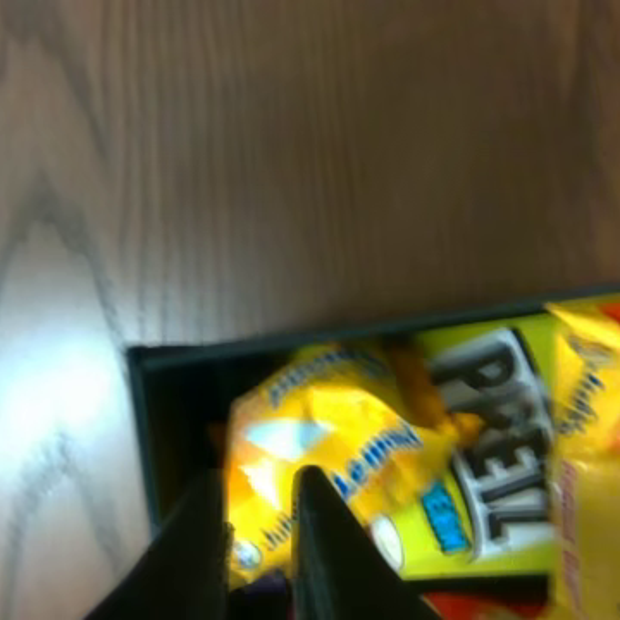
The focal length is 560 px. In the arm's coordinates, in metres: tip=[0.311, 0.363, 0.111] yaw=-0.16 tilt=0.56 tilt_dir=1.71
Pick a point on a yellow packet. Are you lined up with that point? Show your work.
Yellow packet: at (345, 465)
Going straight down, the gripper lands at: (285, 466)
Error right in the picture ≈ 0.014 m
Error up in the picture ≈ 0.000 m
Picture right, in the arm's axes = (cos(yaw), sin(yaw)) = (cos(-0.16), sin(-0.16)) = (0.987, -0.159)
Picture up, in the arm's axes = (-sin(yaw), cos(yaw)) = (0.159, 0.987)
Move = error right × picture right + error up × picture up = 0.014 × (0.987, -0.159) + 0.000 × (0.159, 0.987) = (0.014, -0.002) m
Goal = tip + move = (0.311, 0.363) + (0.014, -0.002) = (0.325, 0.361) m
Length of the move = √(0.014² + (-0.002)²) = 0.014 m
Lined up (within 0.02 m)? 0.014 < 0.02, so yes
